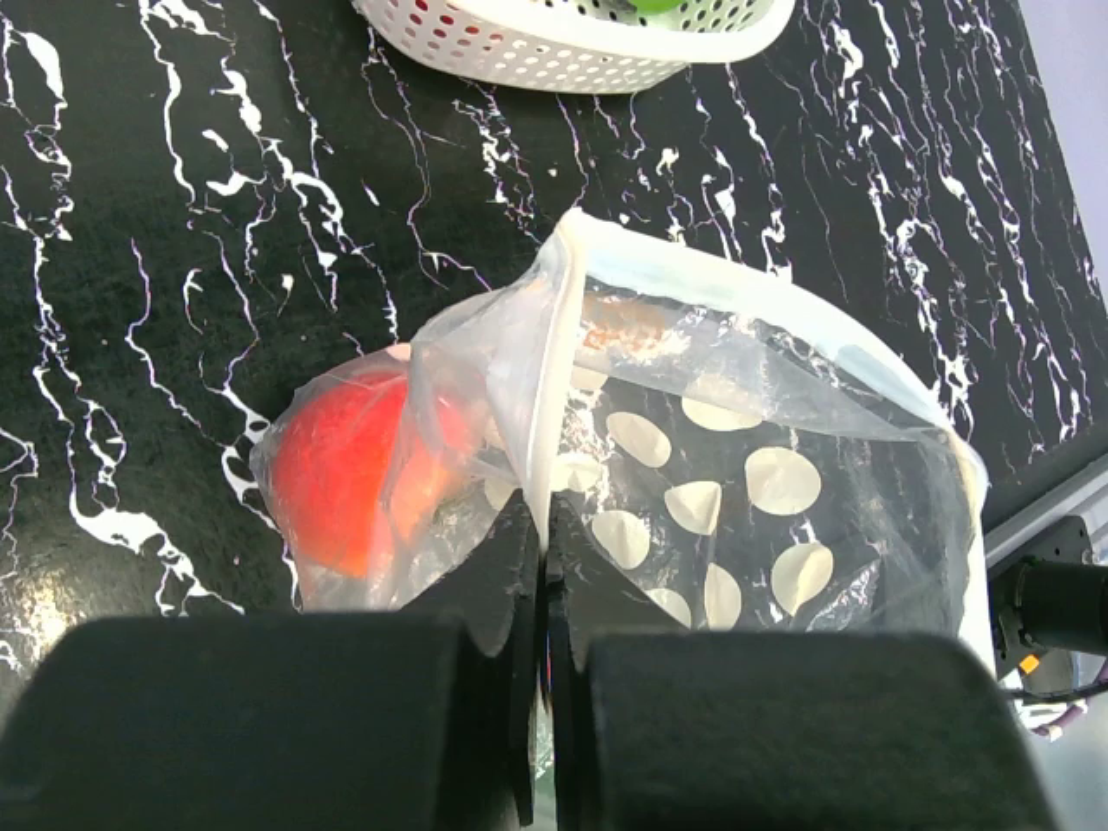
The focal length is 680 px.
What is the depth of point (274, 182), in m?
0.302
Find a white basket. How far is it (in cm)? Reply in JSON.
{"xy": [537, 44], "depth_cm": 29.9}
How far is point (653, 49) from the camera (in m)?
0.298
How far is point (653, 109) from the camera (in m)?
0.406
